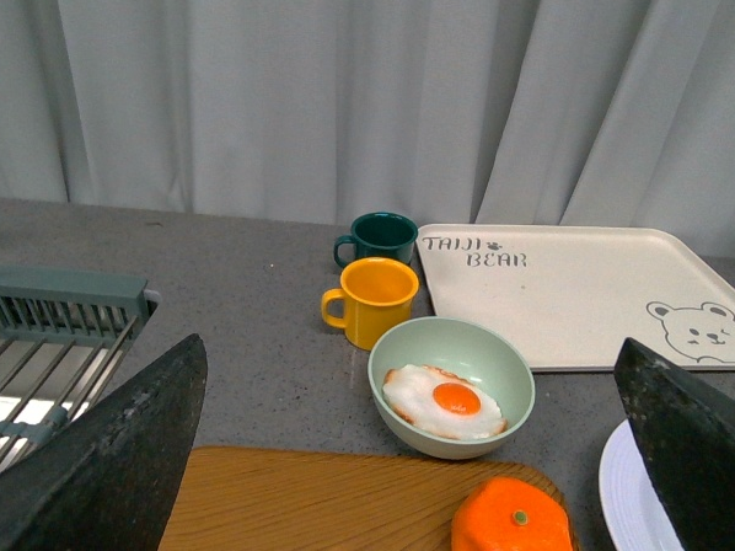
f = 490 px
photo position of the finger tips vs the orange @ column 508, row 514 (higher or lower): higher
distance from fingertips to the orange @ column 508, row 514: 23.9 cm
